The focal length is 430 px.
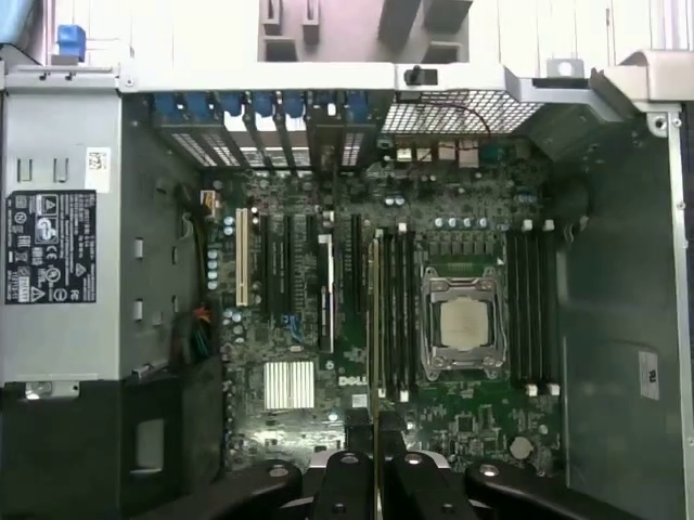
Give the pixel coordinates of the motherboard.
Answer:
(292, 324)

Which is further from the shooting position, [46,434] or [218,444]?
[218,444]

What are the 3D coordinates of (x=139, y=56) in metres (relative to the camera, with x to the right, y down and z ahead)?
(-0.199, -0.203, 0.412)

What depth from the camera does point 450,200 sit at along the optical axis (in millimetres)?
400

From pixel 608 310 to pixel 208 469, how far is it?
33.1 cm

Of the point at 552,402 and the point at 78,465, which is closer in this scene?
the point at 78,465

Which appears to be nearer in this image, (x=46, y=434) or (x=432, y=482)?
(x=432, y=482)

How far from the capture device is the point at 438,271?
1.298 feet

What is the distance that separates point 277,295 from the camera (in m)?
0.389

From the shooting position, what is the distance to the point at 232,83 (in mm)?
244

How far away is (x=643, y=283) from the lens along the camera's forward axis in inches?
11.53

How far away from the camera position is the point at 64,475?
0.759ft

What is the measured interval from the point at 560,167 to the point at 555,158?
3.7 cm

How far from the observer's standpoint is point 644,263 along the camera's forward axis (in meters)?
0.292

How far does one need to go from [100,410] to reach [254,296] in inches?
6.70

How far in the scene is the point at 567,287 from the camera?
1.284ft

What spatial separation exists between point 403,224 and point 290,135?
12.7cm

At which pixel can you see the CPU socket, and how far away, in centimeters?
(463, 324), 38.7 centimeters

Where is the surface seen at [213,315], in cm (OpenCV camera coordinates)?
(-11.3, 4.2, 36.7)
